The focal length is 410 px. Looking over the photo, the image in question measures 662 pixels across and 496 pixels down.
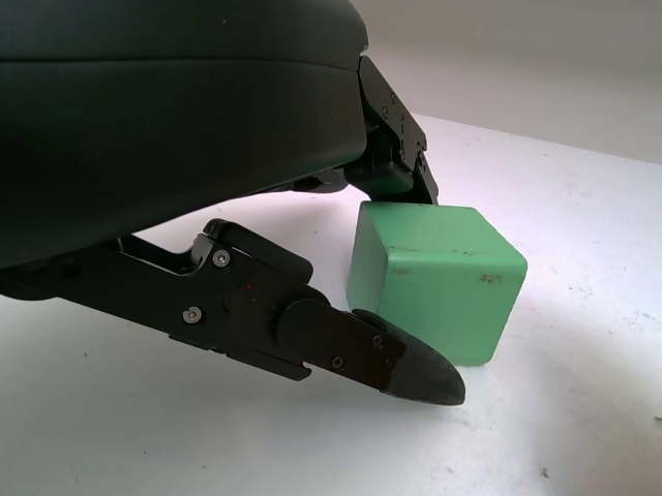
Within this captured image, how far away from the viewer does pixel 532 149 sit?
1.659ft

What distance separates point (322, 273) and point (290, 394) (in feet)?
0.262

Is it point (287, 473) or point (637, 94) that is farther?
point (637, 94)

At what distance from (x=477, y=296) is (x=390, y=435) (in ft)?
0.164

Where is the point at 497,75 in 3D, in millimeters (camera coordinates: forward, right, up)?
(577, 239, 241)

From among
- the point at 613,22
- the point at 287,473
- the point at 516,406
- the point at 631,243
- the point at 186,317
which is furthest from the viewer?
the point at 613,22

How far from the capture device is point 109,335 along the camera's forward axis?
0.145 m

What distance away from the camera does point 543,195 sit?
33.9cm

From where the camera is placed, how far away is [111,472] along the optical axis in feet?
0.336

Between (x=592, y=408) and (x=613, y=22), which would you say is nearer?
(x=592, y=408)

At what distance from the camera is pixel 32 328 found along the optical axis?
145 millimetres

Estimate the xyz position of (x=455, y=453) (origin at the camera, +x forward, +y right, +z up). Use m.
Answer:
(0.116, 0.036, -0.060)

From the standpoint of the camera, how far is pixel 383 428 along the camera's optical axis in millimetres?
121

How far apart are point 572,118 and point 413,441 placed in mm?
564

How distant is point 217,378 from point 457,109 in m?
0.602

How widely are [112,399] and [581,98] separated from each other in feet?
2.010

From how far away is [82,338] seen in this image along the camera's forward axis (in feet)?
0.469

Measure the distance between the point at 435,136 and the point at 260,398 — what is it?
0.461 meters

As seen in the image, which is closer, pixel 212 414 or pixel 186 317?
pixel 186 317

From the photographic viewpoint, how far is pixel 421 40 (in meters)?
0.623

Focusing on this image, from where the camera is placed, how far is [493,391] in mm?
137

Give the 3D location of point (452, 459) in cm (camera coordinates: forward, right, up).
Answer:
(11.4, 3.5, -6.1)

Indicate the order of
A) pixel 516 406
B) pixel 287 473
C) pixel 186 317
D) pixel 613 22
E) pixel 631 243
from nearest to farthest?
pixel 186 317 → pixel 287 473 → pixel 516 406 → pixel 631 243 → pixel 613 22
